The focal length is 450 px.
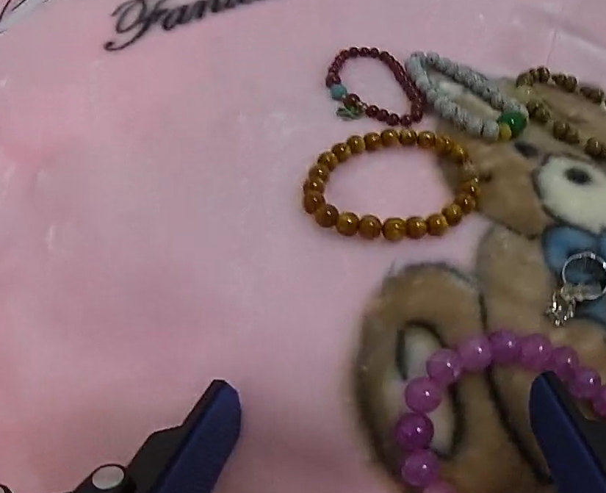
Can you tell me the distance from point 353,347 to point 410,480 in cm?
4.0

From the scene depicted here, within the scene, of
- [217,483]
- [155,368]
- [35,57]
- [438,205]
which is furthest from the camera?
[35,57]

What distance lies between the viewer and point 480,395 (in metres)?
0.11

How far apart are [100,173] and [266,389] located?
0.399 feet

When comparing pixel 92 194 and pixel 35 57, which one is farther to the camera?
pixel 35 57

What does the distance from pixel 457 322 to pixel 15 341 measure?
0.15 metres

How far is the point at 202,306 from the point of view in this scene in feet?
0.45

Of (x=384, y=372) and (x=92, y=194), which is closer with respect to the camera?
(x=384, y=372)

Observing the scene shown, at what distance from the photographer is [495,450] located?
101 millimetres

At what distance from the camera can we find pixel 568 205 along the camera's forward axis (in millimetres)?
153

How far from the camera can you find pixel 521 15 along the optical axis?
0.844ft

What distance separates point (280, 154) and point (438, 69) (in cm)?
10.8

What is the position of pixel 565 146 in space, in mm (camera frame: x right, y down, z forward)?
(117, -47, 176)

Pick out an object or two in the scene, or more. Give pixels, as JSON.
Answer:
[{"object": "purple bracelet", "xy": [510, 438]}]

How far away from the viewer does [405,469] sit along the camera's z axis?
0.10 m

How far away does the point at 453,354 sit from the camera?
0.12 metres

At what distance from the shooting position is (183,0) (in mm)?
273

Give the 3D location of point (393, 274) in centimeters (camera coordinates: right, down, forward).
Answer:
(2.8, 0.9, 13.7)
